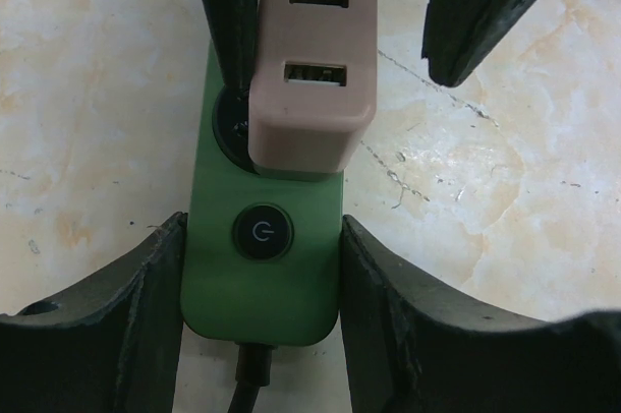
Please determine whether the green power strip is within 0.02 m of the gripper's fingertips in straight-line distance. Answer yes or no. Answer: No.
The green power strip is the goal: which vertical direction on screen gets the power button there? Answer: Down.
